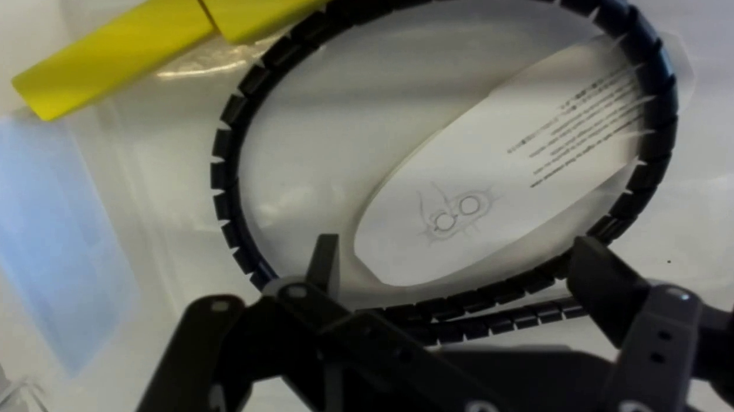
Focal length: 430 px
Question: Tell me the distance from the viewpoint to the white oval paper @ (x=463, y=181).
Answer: 18 cm

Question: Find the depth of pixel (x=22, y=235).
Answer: 13 cm

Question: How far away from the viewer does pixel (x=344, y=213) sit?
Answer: 18 cm

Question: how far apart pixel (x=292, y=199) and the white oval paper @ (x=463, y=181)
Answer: 7 cm

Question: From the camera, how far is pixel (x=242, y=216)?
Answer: 18 cm

